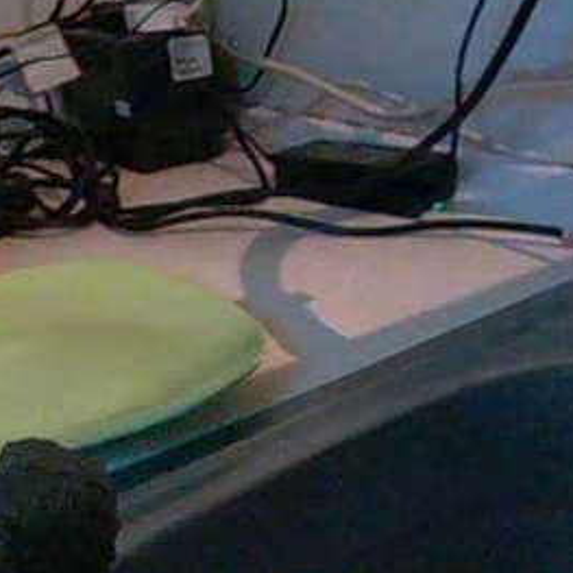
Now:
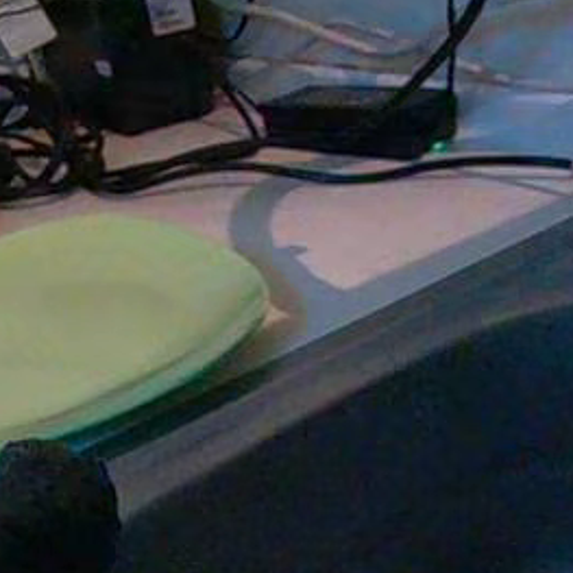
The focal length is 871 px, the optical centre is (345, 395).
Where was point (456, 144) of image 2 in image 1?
[455, 205]
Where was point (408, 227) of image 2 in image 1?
[409, 282]
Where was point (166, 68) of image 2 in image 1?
[183, 112]
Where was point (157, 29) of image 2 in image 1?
[177, 75]
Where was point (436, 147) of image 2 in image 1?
[437, 206]
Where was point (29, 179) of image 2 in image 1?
[48, 211]
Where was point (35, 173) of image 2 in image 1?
[54, 205]
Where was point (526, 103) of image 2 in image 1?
[522, 173]
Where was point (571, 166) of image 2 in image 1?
[562, 235]
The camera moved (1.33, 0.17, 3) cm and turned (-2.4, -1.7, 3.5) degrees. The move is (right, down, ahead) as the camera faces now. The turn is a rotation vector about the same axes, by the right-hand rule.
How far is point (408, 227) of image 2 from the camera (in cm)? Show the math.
In image 1: (409, 282)
Lens distortion: small
With the camera's turn undone = (409, 282) rotated by (2.4, 1.7, -3.5) degrees = (427, 240)
Disparity in x = 427 - 408 = 19 px
Pixels from centre = 427 - 345 = 82 px
Depth = (focal length * move right - pixels from centre * move ahead) / disparity = (871 * 1.33 - 82 * 3) / 19 = (1158.43 - 246) / 19 = 912.43 / 19 = 48.0 cm
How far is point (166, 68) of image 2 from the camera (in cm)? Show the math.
In image 1: (183, 112)
Lens distortion: small
With the camera's turn undone = (183, 112) rotated by (2.4, 1.7, -3.5) degrees = (189, 83)
Disparity in x = 189 - 166 = 23 px
Pixels from centre = 189 - 345 = -156 px
Depth = (focal length * move right - pixels from centre * move ahead) / disparity = (871 * 1.33 - (-156) * 3) / 23 = (1158.43 - (-468)) / 23 = 1626.43 / 23 = 70.7 cm
